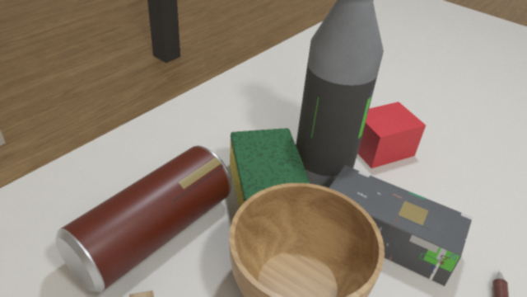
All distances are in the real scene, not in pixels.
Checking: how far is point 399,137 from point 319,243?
Approx. 145mm

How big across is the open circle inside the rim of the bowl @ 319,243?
Approx. 98mm

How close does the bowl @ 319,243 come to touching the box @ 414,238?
Approx. 9mm

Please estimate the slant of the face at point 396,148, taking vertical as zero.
Approx. 0 degrees

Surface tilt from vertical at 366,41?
Approx. 24 degrees

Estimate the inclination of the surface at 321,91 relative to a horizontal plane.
Approx. 90 degrees

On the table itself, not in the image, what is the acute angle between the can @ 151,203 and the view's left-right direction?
Approx. 50 degrees

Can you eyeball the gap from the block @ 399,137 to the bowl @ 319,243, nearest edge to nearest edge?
Approx. 107mm

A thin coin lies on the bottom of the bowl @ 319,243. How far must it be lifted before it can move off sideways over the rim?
Approx. 55mm

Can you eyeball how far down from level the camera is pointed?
Approx. 40 degrees

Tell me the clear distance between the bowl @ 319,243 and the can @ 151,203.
Approx. 40mm

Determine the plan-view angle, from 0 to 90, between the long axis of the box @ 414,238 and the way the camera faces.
Approx. 63 degrees

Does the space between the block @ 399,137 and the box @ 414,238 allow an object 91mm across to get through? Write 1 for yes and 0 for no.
0

